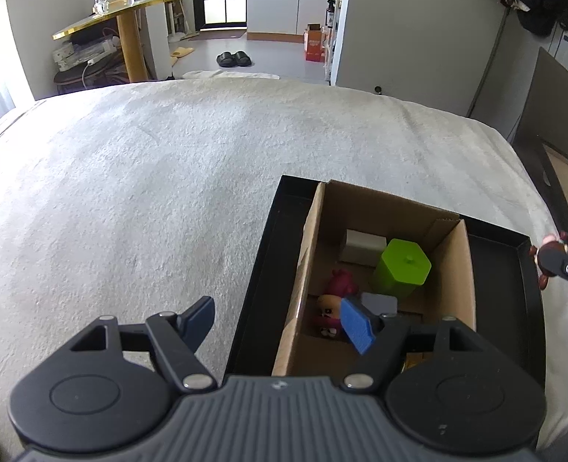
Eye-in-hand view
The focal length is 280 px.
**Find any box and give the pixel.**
(x=455, y=277)

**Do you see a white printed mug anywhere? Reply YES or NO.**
NO

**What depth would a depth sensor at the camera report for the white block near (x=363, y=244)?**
about 27.8 centimeters

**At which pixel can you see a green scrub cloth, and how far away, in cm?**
not in frame

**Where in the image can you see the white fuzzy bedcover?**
(x=134, y=195)

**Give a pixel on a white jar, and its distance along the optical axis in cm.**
no white jar visible

